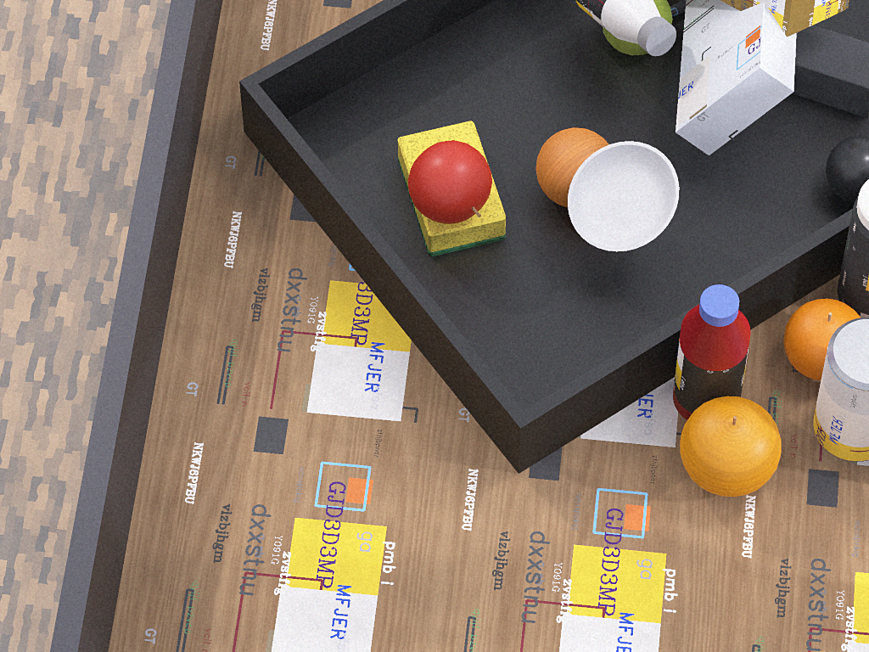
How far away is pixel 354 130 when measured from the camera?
9.165 feet

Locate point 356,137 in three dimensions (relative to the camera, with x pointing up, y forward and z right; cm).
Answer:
(16.0, 279.0, -6.6)

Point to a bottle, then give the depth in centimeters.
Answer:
[711,351], 255.6 centimeters

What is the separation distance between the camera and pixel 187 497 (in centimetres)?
261.8

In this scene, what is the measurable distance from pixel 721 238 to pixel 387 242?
27.7cm

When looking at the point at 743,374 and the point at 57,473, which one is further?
the point at 57,473

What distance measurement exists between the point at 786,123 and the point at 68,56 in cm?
104.7

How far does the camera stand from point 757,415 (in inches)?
101.45

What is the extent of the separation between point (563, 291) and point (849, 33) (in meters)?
0.36

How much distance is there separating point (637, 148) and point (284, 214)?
0.992 feet

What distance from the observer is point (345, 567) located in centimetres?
258.6

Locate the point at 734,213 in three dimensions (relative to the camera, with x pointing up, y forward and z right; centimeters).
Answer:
(9.4, 275.0, 25.0)

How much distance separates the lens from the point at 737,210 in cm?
275.2

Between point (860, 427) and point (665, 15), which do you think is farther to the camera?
point (665, 15)

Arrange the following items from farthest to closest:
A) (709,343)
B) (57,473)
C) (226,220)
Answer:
(57,473) → (226,220) → (709,343)

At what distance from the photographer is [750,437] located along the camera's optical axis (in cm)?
256.4

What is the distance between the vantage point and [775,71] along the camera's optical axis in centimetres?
266.7

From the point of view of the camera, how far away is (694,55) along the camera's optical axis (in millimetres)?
2763
